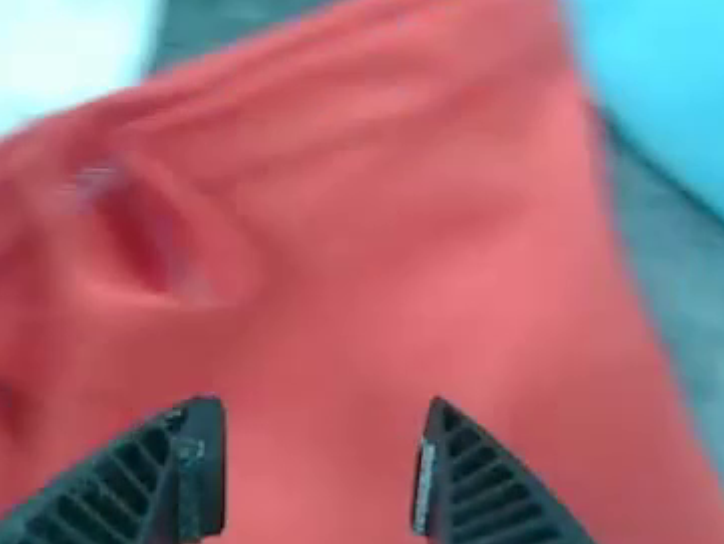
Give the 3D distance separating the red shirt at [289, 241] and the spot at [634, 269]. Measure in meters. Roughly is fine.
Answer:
0.08
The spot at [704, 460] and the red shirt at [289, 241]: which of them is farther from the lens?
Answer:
spot at [704, 460]
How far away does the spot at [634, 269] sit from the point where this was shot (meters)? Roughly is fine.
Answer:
0.21
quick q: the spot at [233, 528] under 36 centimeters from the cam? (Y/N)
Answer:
Y
